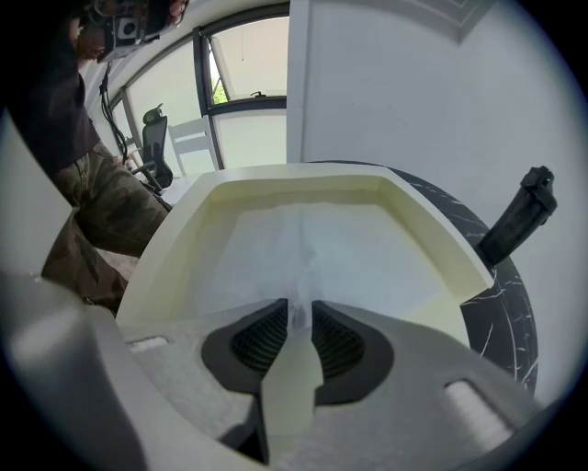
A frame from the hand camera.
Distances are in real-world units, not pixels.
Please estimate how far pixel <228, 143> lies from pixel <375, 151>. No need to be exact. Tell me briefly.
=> roughly 153 centimeters
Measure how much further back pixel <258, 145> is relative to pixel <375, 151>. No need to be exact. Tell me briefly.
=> Approximately 51 centimeters.
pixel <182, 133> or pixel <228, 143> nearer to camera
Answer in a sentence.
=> Pretty sure it's pixel <182, 133>.
